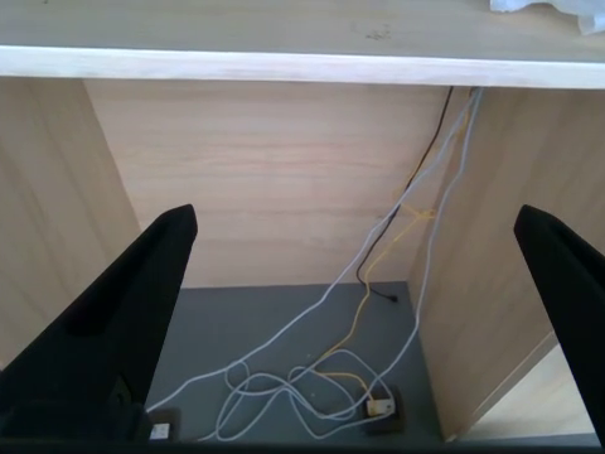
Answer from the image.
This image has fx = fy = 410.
measured depth of the surface at column 69, row 148: 30.3 inches.
measured depth of the surface at column 209, row 429: 40.9 inches.
measured depth of the surface at column 420, row 131: 35.7 inches.
